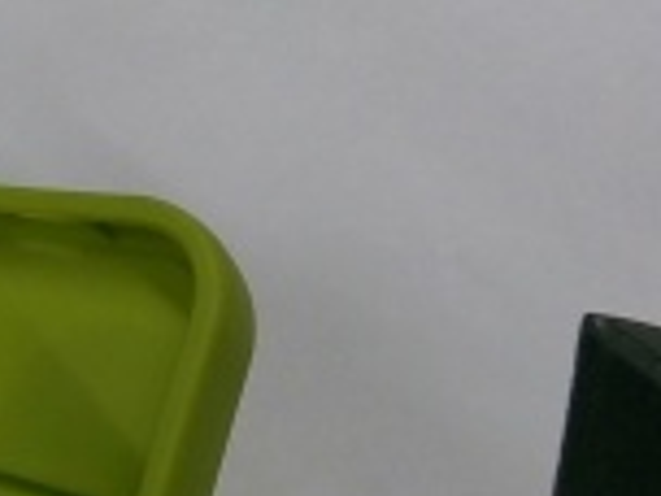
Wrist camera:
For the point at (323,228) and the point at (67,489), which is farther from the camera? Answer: The point at (323,228).
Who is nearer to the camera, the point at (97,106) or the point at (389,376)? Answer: The point at (389,376).
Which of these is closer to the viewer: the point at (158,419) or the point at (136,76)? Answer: The point at (158,419).
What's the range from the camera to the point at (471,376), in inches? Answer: 10 in.
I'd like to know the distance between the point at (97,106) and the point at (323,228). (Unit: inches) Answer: 4 in.
